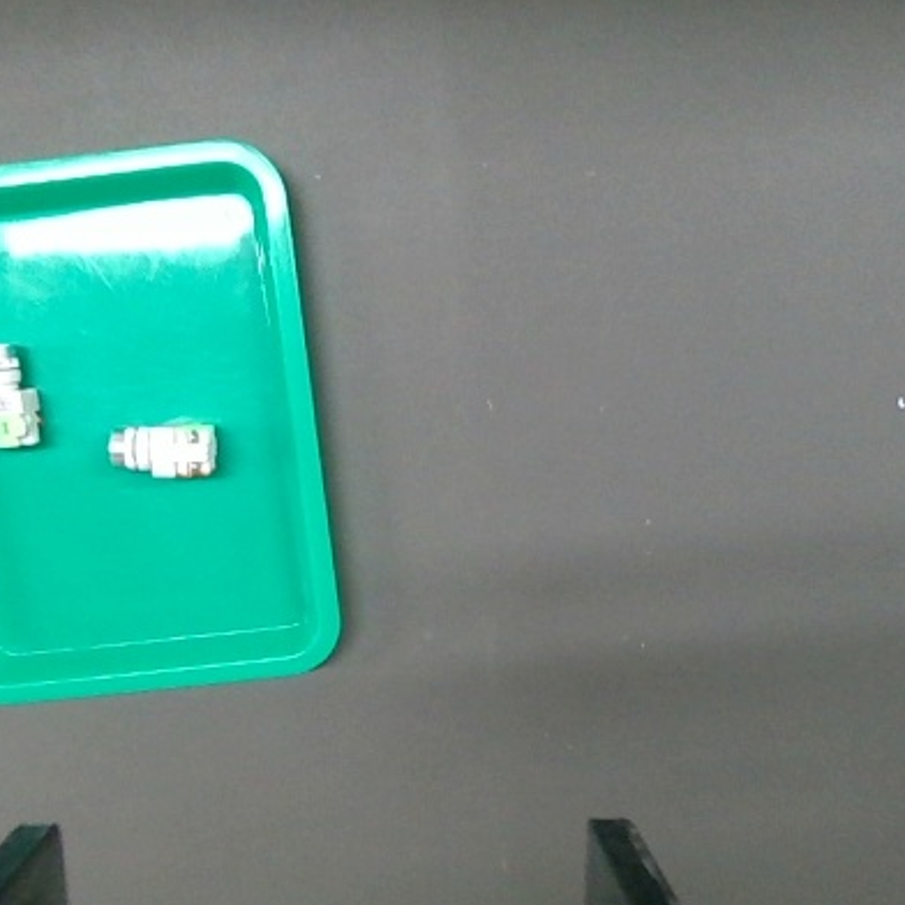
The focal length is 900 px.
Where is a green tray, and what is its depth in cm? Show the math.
Position in the image: (135, 273)
Edge pixels: (60, 160), (127, 689)
Size in the image = √((127 − 60)² + (689 − 160)²) = 533 px
Real size ≈ 33.2 cm
Distance = focal length × real size / size in the image = 900 × 33.2 / 533 = 56.1 cm
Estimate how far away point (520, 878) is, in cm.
65.9
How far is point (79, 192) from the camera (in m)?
0.541
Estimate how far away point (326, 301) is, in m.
0.565
